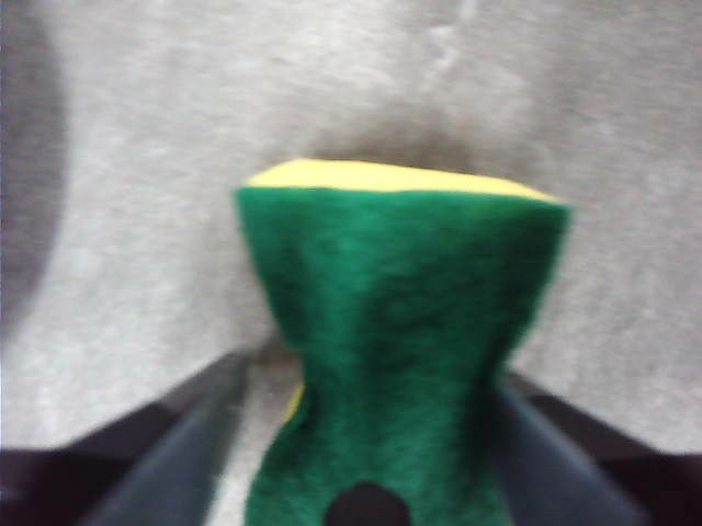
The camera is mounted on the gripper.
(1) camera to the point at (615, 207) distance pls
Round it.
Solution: Approx. 5 inches
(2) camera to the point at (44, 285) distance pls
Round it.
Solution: Approx. 5 inches
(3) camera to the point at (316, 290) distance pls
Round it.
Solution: Approx. 4 inches
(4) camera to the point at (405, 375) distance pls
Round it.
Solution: Approx. 4 inches
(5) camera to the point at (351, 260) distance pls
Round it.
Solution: Approx. 4 inches
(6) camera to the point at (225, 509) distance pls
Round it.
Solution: Approx. 6 inches
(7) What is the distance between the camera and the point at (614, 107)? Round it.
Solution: Approx. 5 inches
